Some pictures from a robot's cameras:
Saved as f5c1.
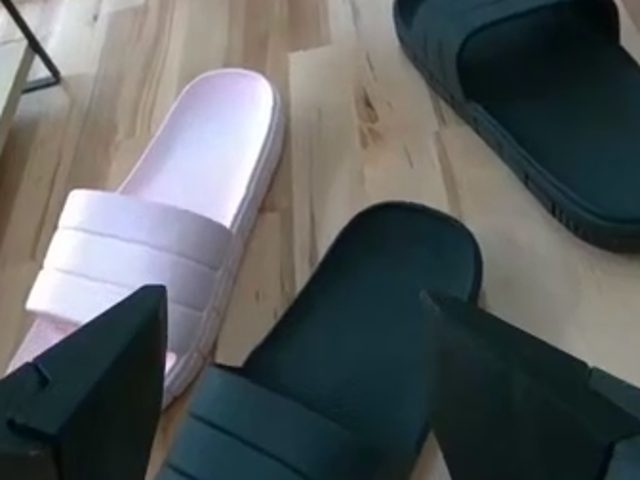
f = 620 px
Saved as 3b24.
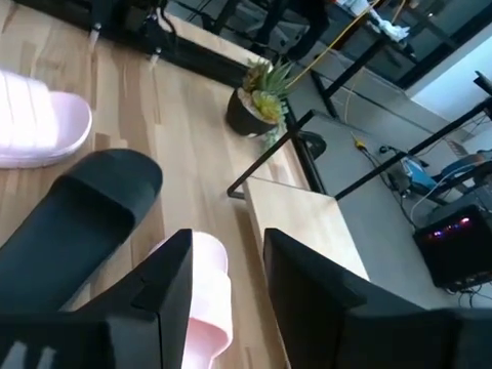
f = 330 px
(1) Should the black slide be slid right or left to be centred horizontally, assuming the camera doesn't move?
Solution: Right
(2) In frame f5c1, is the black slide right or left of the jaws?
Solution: Right
